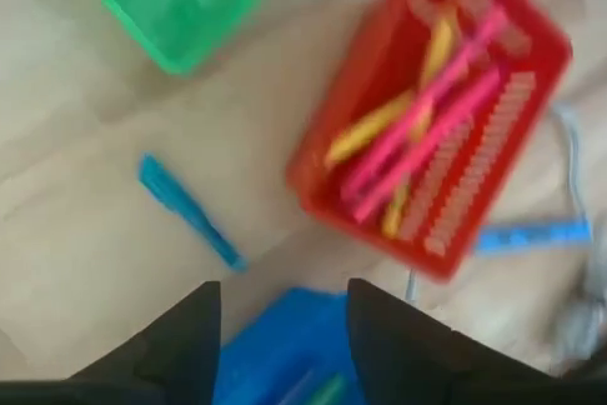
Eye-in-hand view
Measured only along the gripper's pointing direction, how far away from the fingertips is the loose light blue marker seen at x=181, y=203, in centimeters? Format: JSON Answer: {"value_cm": 12.5}
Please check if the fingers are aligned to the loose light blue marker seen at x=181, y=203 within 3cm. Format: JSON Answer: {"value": false}
